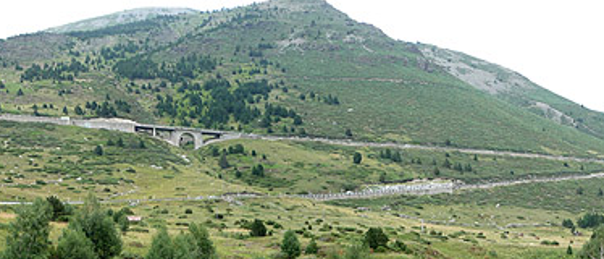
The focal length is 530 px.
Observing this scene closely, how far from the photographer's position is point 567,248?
6801cm

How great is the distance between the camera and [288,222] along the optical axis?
72.3 meters

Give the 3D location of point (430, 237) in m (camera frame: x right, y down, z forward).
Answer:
(16.25, 13.73, 68.16)

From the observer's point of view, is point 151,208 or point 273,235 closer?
point 273,235

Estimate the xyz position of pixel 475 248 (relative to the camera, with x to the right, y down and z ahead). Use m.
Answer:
(19.80, 13.66, 61.53)

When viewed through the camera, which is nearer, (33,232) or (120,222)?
(33,232)

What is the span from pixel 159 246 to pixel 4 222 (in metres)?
16.6

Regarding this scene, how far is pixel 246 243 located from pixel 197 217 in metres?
19.2

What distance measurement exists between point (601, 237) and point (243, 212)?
54.0m

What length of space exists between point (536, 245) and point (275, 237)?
1482 inches

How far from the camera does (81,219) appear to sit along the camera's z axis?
32.5 meters

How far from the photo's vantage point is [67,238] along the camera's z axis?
28579mm

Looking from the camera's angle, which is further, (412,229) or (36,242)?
(412,229)

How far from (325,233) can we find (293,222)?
13.0 m

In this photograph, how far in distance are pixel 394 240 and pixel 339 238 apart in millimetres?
7509

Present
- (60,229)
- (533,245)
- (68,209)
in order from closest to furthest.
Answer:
(60,229)
(68,209)
(533,245)

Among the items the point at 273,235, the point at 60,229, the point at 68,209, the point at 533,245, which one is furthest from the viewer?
the point at 533,245

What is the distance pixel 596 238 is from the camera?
30.7m

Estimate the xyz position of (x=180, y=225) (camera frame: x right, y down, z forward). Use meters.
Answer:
(-13.31, 10.52, 57.28)

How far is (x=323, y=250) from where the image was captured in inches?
1894

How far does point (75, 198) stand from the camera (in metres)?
76.4

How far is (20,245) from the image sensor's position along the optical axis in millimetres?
26675

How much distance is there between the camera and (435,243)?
6188cm
